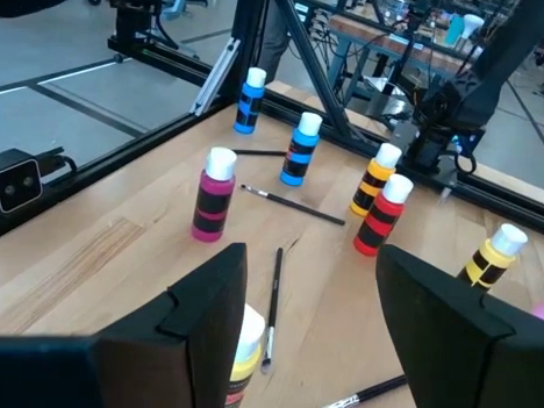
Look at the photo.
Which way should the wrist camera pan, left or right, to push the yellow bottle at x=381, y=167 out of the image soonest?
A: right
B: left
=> B
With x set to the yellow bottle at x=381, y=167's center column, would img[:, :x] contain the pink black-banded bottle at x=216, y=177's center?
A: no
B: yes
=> B
